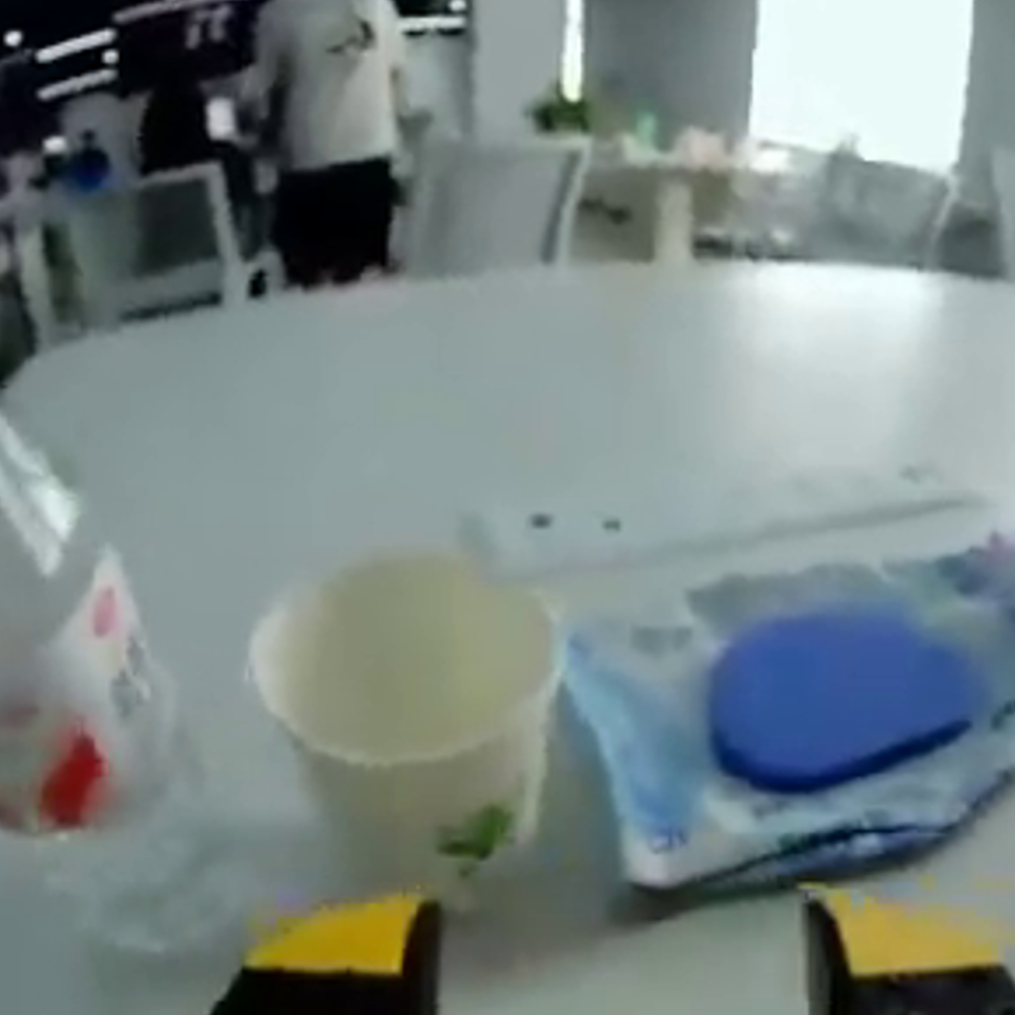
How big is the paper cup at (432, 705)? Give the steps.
Physical size ≈ 7.8 cm
Edges: (356, 569), (511, 847)
Apparent size = √((511 - 356)² + (847 - 569)²) = 318 px
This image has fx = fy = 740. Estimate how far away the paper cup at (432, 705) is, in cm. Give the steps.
Distance from the camera = focal length × physical size / apparent size = 740 × 7.8 / 318 = 18.2 cm
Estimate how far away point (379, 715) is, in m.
0.179
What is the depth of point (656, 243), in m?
3.477
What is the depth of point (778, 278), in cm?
83.1
